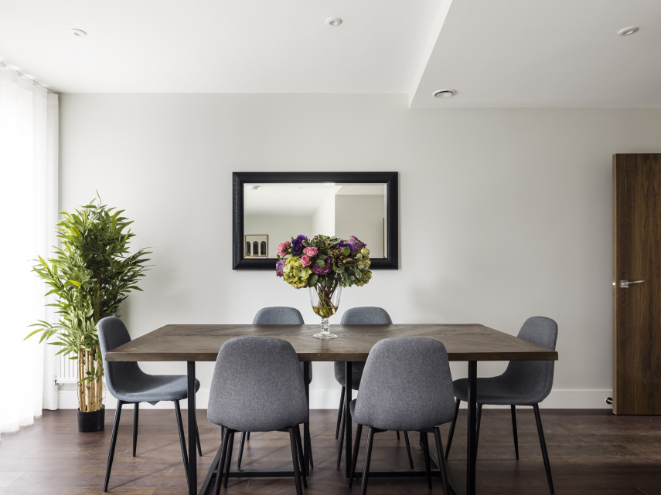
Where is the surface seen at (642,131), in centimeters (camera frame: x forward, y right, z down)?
(408, 262, -97)

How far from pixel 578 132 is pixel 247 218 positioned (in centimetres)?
288

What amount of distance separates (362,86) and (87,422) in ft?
10.7

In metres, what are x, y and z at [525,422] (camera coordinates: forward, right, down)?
(3.58, 1.46, 1.32)

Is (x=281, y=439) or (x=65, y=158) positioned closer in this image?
(x=281, y=439)

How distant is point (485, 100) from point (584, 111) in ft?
3.06

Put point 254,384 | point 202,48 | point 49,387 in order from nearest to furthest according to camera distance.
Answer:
point 254,384
point 202,48
point 49,387

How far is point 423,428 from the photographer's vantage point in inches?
82.4

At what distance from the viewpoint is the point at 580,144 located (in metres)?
4.06

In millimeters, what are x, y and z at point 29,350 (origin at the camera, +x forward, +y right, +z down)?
(3474, -2292, 783)

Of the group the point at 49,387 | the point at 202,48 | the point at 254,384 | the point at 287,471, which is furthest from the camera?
the point at 49,387

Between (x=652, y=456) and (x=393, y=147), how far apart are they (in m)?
2.78

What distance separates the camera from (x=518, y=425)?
3525 millimetres

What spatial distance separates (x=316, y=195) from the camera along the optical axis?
13.0 ft

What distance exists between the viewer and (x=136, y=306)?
151 inches

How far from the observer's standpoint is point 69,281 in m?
3.20

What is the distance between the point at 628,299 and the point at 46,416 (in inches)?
186

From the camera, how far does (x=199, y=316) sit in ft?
12.8

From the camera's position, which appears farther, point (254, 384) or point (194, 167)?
point (194, 167)

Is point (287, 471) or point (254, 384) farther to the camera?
point (287, 471)

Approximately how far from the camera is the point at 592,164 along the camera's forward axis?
4063mm

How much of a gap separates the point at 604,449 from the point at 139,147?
13.3 ft

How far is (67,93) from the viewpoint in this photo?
3846mm
